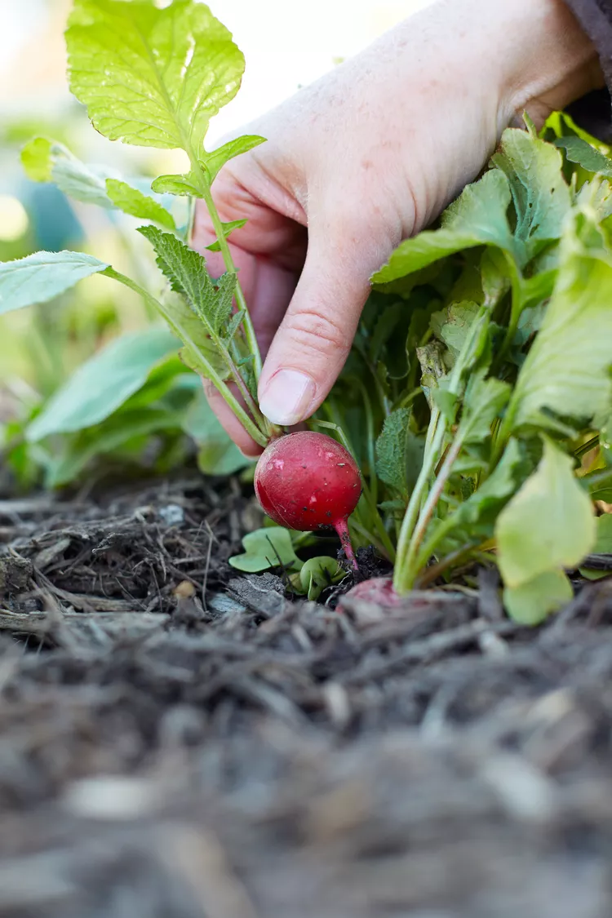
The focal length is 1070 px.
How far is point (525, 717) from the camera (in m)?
0.217
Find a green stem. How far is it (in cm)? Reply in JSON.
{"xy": [427, 471], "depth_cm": 28.6}
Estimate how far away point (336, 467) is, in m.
0.308
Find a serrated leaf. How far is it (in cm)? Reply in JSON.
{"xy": [545, 522], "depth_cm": 24.0}
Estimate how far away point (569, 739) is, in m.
0.210
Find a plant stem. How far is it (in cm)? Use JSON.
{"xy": [228, 263], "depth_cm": 31.8}
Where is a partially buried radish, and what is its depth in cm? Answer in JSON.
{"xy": [308, 484], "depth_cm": 30.4}
